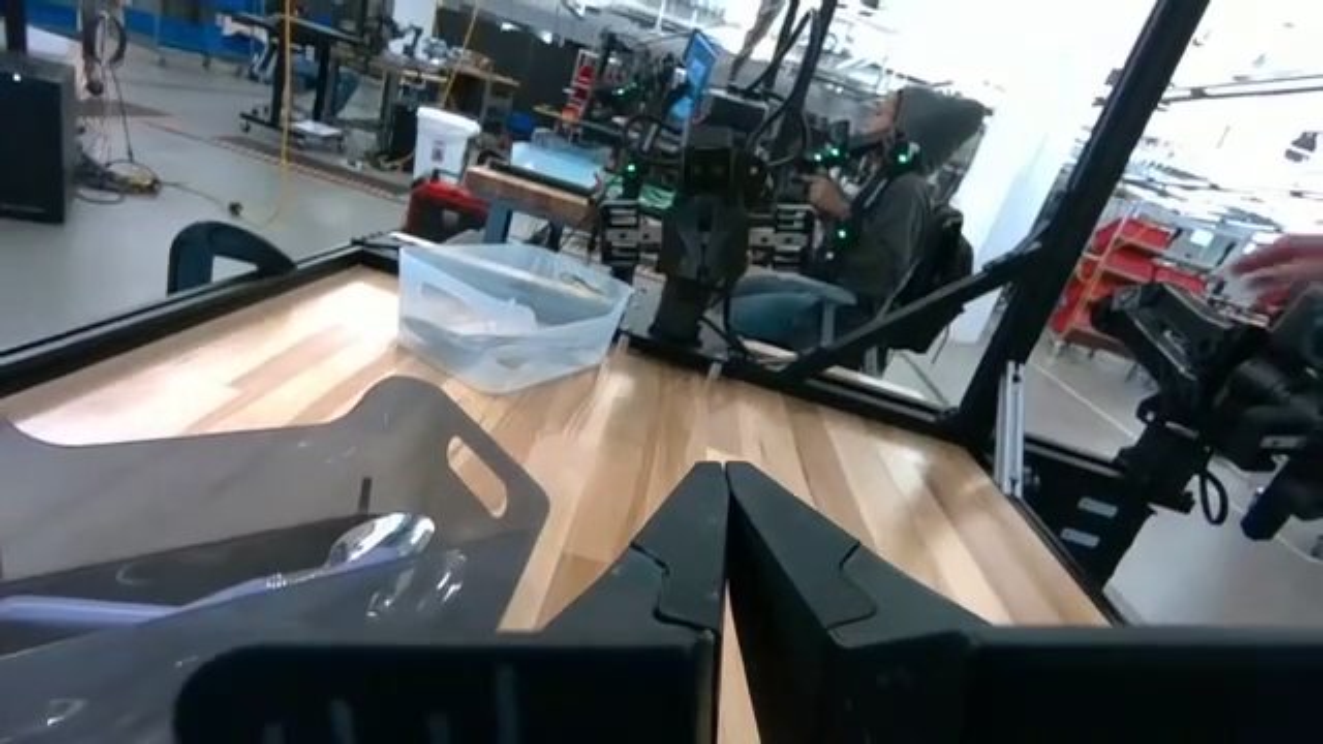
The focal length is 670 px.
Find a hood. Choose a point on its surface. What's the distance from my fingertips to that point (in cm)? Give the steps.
Where the fingertips would meet: pixel (727, 494), depth ≈ 11.0 cm
Hood: pixel (939, 120), depth ≈ 179.5 cm
Ahead = object depth - fingertip depth = 179.5 - 11.0 = 168.5 cm
Right of the fingertips ≈ 72.9 cm
Down from the fingertips ≈ -71.1 cm
Total distance = √(ahead² + right² + down²) = √(168.5² + 72.9² + (-71.1)²) = 196.9 cm
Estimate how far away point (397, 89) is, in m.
4.977
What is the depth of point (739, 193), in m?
0.571
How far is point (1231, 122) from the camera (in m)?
4.570
